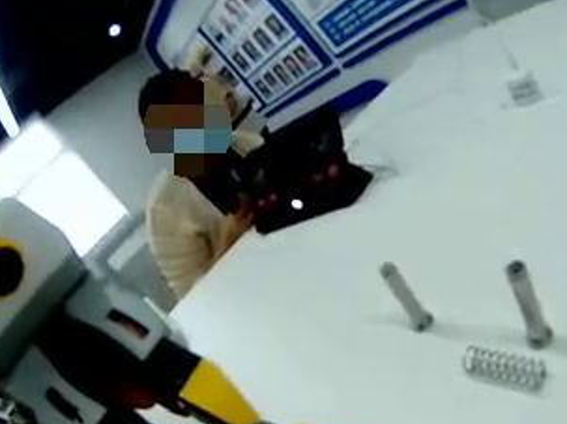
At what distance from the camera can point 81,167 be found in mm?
4027

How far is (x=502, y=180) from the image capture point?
333 millimetres

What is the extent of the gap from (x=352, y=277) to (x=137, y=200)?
4277mm

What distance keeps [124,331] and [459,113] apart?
0.541 metres

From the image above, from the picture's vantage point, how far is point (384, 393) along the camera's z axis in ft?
0.767

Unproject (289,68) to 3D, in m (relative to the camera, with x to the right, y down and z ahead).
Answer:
(0.057, -1.233, 3.204)

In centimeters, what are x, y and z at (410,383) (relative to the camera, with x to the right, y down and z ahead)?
(8.3, 10.9, 22.6)

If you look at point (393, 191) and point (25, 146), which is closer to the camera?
point (393, 191)

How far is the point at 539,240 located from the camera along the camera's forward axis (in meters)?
0.243

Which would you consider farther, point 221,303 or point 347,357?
point 221,303

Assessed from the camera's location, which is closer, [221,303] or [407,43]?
[221,303]

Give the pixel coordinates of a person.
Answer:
(189,185)

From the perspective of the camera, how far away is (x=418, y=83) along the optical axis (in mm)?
842

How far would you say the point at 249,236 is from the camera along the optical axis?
2.402ft

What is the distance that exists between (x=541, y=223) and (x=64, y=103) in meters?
4.825

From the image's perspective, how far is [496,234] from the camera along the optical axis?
0.928 feet

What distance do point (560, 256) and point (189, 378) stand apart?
0.239 metres

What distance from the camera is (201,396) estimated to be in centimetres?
13.8
